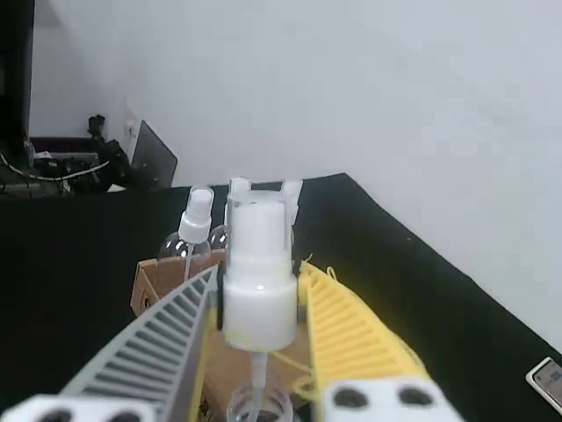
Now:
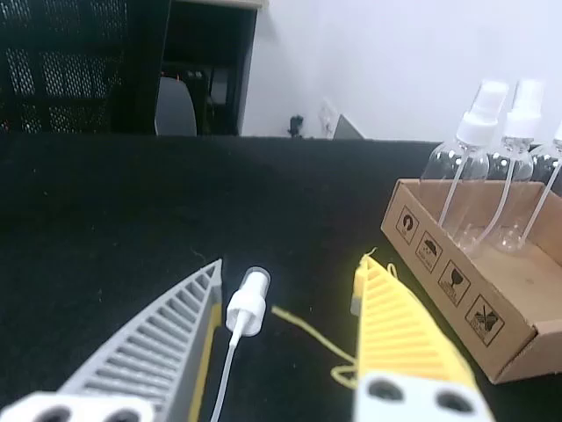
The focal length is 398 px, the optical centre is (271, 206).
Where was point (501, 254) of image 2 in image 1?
hidden
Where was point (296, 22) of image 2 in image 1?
[86, 15]
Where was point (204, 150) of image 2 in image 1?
out of view
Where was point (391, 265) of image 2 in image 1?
hidden
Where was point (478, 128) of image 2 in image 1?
[193, 229]
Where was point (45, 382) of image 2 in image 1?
out of view
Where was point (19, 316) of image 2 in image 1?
out of view
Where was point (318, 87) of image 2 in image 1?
[117, 87]
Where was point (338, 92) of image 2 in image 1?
[138, 96]
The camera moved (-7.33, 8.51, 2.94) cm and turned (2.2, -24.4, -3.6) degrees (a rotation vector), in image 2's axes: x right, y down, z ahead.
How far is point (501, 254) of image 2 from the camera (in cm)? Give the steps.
Match in image 1: hidden, so can't triangulate
Depth by eye ≈ 36.4 cm
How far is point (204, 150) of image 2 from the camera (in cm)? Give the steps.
Match in image 1: out of view, so can't triangulate
Depth by eye ≈ 43.9 cm
